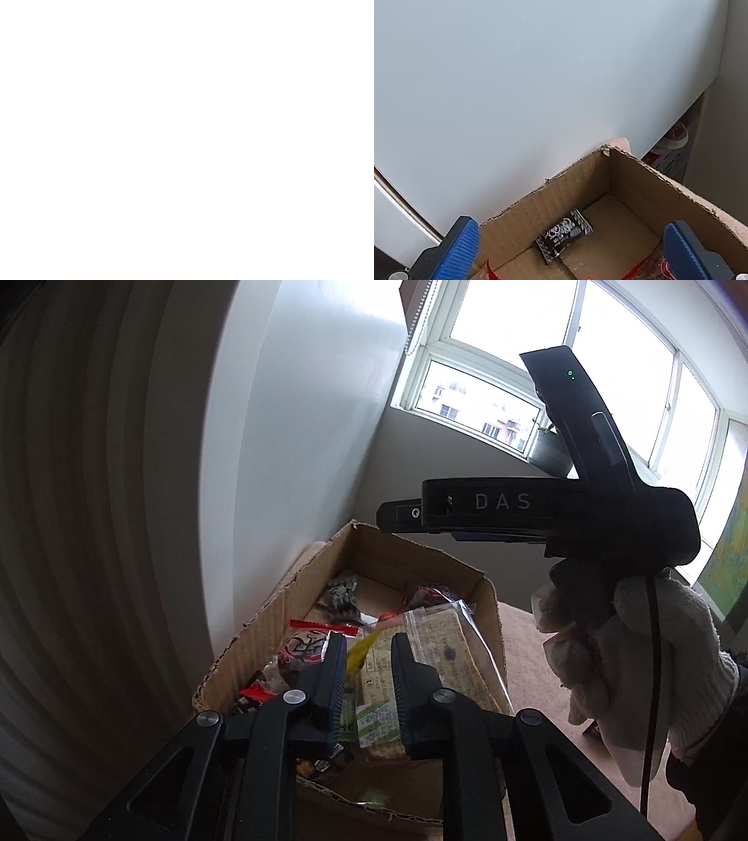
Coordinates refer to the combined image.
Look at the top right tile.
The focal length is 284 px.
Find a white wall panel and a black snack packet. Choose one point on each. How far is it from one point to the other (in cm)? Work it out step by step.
White wall panel: at (476, 41), depth ≈ 16.4 cm
Black snack packet: at (563, 234), depth ≈ 22.8 cm
Gap across the image ≈ 15.0 cm
Depth gap = 22.8 - 16.4 = 6.4 cm
Distance = sqrt(gap across the image^2 + depth gap^2) = sqrt(15.0^2 + 6.4^2) = 16.3 cm
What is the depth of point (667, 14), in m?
0.310
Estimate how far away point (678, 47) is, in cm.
37.0
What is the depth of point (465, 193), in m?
0.216
